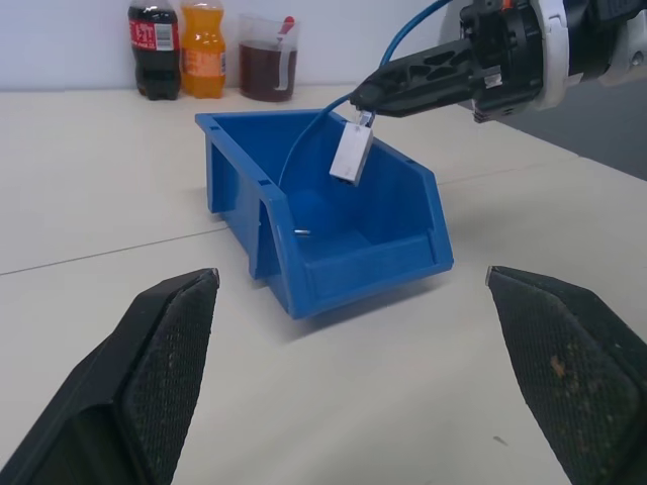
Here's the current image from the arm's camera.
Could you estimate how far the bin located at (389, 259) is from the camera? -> 10.5 inches.
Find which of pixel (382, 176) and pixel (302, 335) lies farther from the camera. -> Pixel (382, 176).
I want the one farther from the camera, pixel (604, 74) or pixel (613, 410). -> Pixel (604, 74).
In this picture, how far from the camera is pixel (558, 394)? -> 2.9 inches.
